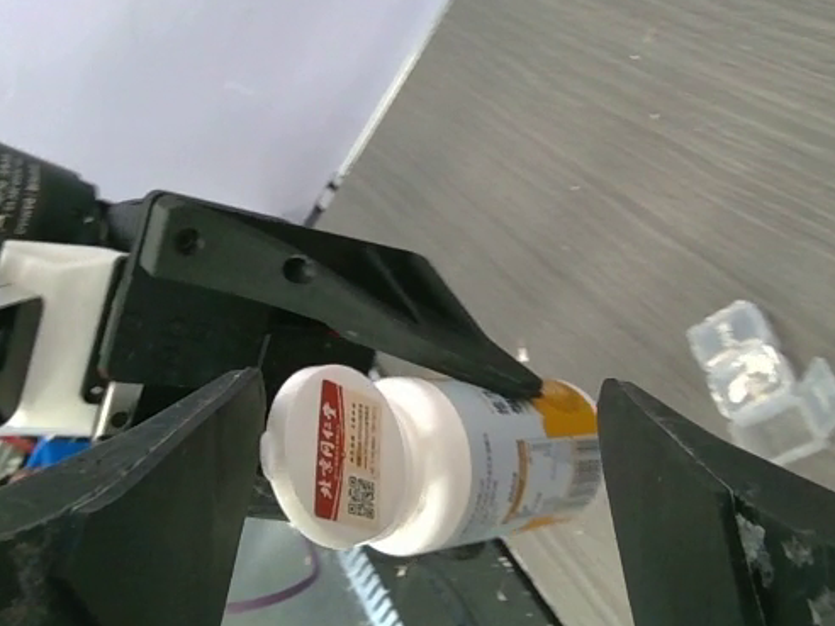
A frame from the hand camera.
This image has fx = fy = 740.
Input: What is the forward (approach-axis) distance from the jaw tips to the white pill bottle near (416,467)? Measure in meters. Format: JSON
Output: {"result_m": 0.006}
